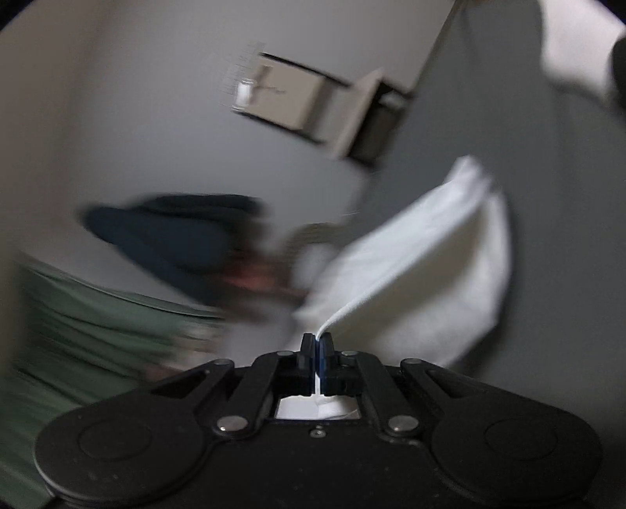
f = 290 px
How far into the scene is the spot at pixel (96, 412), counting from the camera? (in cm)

5.0 centimeters.

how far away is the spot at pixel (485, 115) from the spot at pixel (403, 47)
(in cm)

141.6 centimeters.

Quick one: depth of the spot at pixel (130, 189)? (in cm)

139.1 centimeters.

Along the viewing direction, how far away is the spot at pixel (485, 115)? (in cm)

24.7 centimeters.

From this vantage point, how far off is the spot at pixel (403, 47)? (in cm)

117.2 centimeters.

